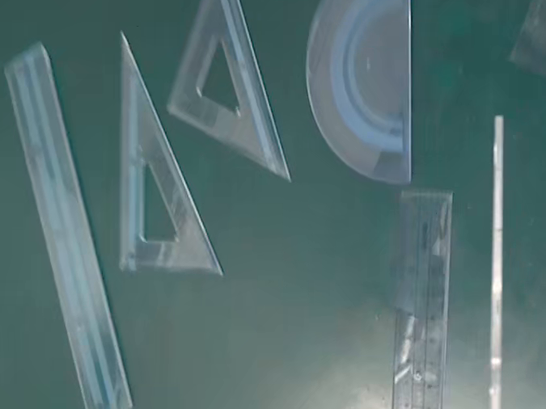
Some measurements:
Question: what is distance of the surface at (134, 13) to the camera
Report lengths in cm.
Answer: approximately 37.8 cm

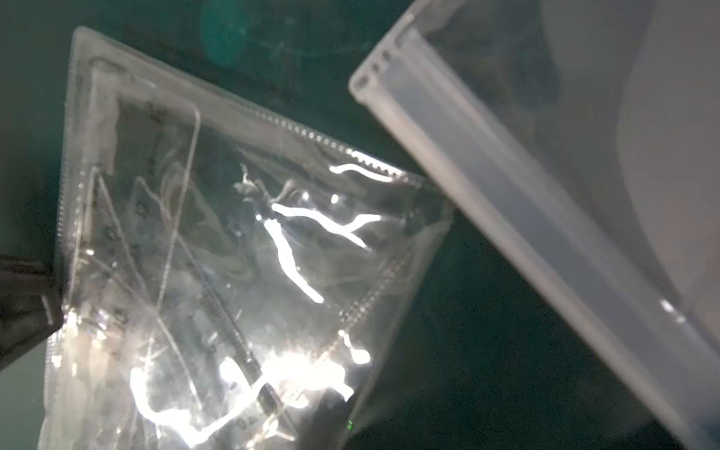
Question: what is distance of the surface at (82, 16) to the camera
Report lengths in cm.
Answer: approximately 9.2 cm

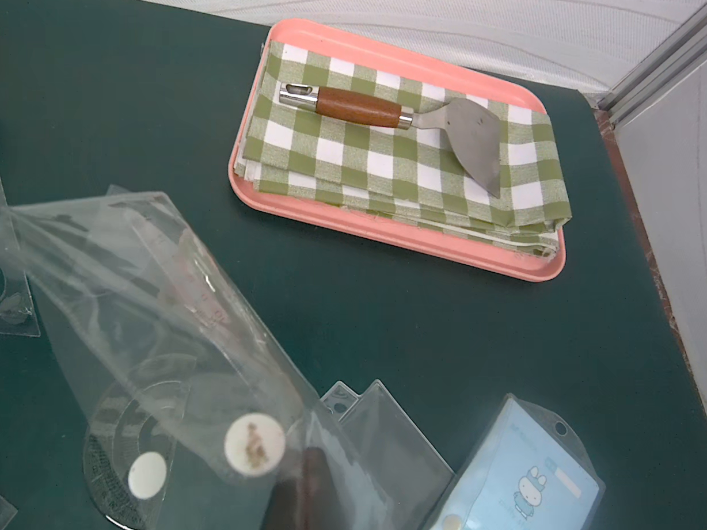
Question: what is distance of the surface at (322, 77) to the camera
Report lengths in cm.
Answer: approximately 38.3 cm

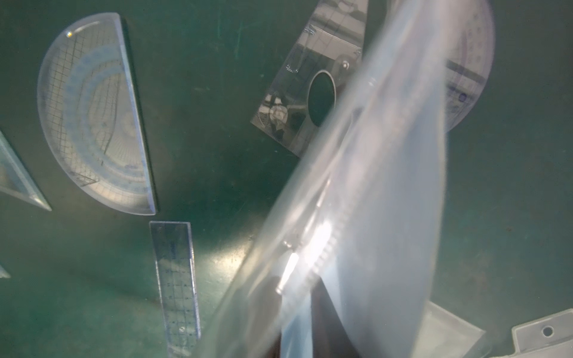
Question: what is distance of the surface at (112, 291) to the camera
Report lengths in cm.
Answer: approximately 14.2 cm

